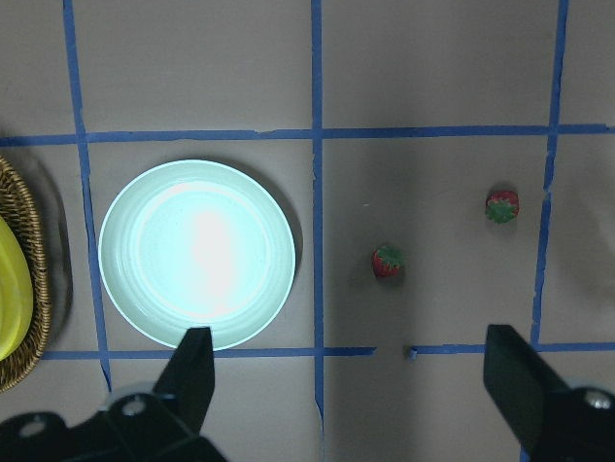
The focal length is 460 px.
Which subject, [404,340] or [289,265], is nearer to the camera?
[289,265]

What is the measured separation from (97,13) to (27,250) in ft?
0.801

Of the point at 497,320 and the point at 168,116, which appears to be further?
the point at 497,320

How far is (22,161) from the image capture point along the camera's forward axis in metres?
0.466

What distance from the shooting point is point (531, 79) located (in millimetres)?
444

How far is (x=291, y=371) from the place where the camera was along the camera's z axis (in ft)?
1.670

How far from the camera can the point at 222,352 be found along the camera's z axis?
506 mm

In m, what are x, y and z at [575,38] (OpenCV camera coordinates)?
(0.262, -0.188, 0.437)

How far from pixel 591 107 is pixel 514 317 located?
0.758ft

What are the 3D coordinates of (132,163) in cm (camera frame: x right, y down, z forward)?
(-17.8, -6.8, 46.5)

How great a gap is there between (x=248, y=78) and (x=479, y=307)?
0.342 metres

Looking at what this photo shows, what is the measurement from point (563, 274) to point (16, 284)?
1.835 feet

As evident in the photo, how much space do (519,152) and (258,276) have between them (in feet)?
0.973

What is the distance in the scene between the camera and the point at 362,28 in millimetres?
437

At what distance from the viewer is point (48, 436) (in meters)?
0.091

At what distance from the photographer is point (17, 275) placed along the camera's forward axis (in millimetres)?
447

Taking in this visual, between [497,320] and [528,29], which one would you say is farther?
[497,320]

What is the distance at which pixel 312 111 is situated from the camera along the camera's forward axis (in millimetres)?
453

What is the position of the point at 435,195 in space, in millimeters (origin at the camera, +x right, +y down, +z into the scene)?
(133, -36, 469)

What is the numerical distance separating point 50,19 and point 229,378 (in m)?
0.409

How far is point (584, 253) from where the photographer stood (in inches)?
18.88
